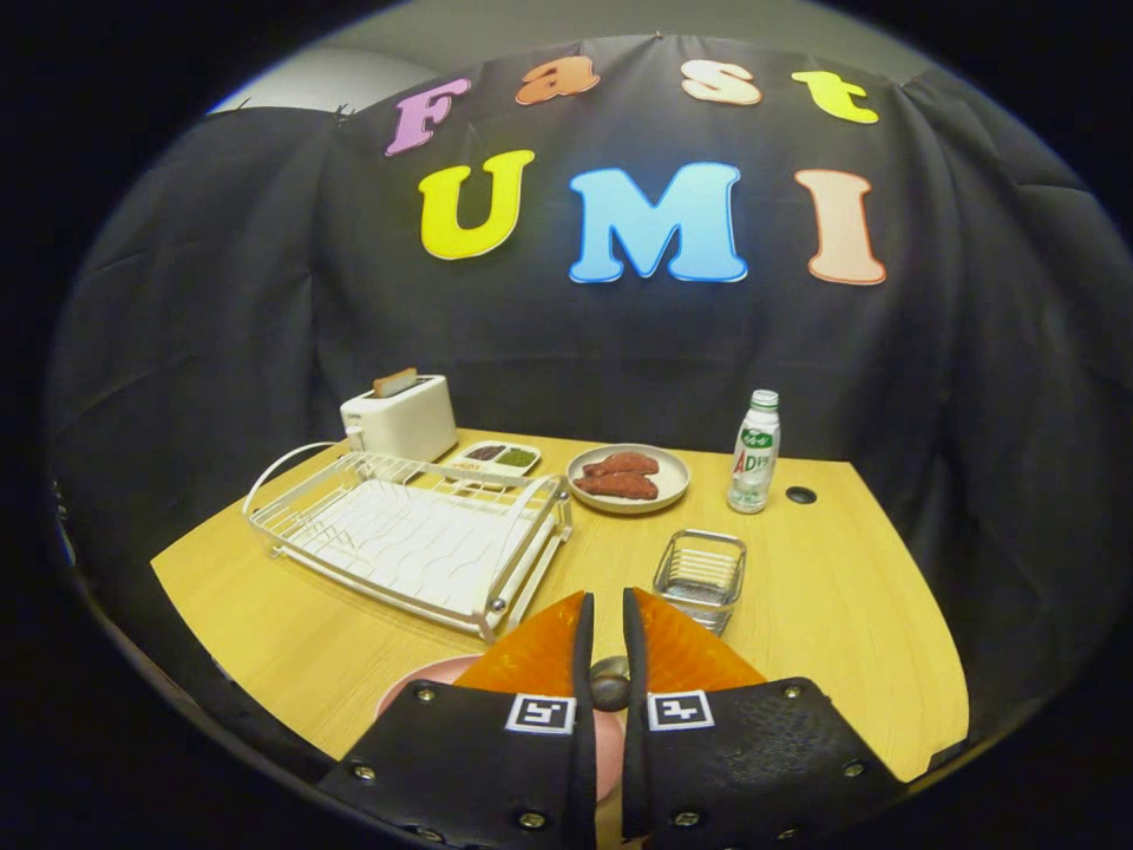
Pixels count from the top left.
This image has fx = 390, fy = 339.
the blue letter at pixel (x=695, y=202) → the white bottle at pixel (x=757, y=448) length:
55 centimeters
